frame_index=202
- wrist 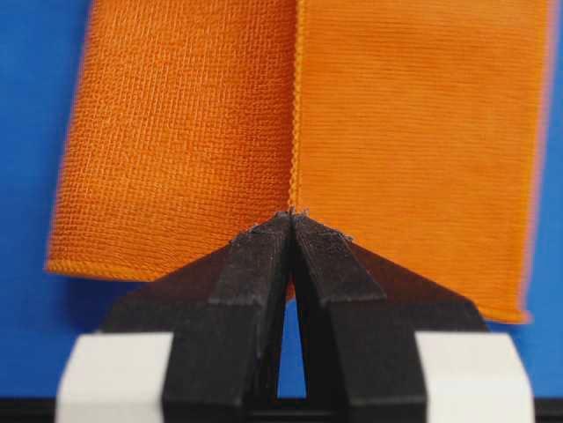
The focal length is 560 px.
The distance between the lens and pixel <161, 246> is 19.0 cm.
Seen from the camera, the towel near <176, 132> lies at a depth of 19.5 cm.
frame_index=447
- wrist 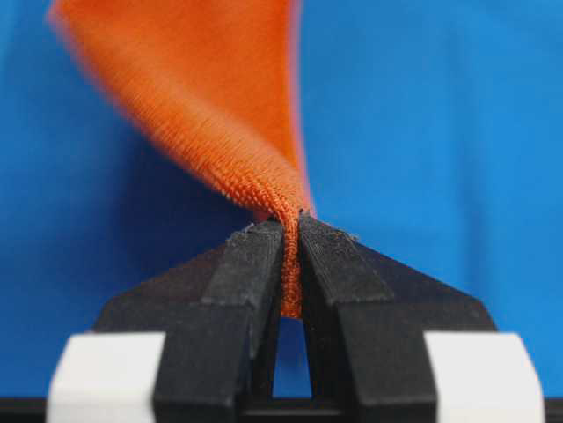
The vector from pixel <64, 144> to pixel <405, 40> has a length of 20.6 cm.
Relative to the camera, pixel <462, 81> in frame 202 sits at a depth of 21.0 cm.
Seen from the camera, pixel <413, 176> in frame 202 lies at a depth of 20.1 cm.
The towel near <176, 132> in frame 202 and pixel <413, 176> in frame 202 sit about 8.6 cm from each other.
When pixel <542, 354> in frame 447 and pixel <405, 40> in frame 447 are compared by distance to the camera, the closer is pixel <542, 354> in frame 447.
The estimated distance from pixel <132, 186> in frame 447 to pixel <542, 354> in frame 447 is 22.8 cm.
